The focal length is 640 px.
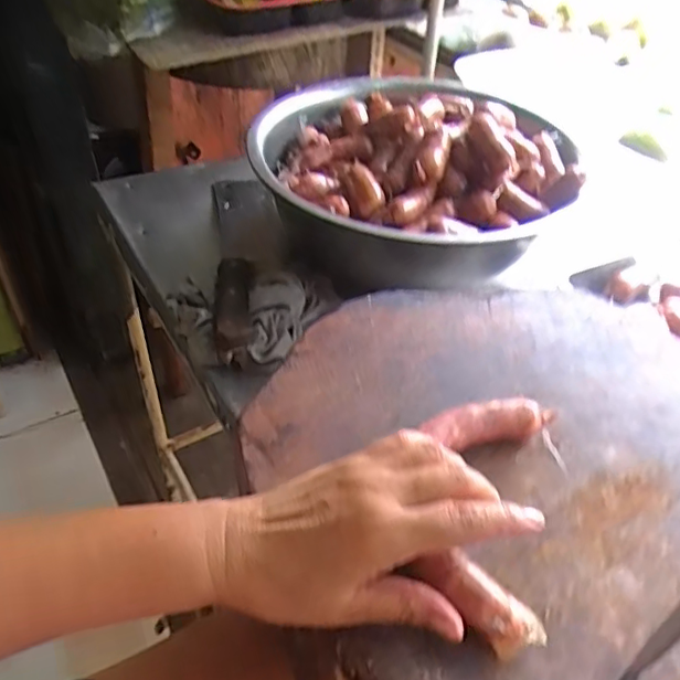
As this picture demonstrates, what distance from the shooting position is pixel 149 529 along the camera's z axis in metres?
0.329

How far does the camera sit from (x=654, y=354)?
0.504m

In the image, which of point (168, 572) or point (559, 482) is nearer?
point (168, 572)

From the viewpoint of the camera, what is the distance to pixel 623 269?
0.711 m

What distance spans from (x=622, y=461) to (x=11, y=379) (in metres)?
1.378

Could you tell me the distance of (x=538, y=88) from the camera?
3.336 feet

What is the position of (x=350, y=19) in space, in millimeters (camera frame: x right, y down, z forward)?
(16, -493, 985)

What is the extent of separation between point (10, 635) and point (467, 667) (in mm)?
231

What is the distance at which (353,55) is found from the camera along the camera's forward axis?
1098mm

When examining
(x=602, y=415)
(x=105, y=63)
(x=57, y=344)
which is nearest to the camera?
(x=602, y=415)

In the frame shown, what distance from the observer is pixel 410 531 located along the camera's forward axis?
30.6 centimetres

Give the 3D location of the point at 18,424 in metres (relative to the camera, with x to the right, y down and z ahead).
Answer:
(-0.694, 0.182, 1.385)

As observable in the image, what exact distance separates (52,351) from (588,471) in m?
1.433

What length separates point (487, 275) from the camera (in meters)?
0.673

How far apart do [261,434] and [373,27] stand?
828 mm

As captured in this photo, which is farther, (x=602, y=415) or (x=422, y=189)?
(x=422, y=189)

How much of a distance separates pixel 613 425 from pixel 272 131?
0.523m

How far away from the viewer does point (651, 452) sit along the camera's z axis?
430 mm

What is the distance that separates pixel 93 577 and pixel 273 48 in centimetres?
81.5

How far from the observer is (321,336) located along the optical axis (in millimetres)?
492

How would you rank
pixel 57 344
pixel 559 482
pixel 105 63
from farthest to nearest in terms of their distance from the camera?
pixel 57 344 > pixel 105 63 > pixel 559 482

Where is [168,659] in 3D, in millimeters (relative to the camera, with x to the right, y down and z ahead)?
(-118, 220, 441)

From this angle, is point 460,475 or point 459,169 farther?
point 459,169
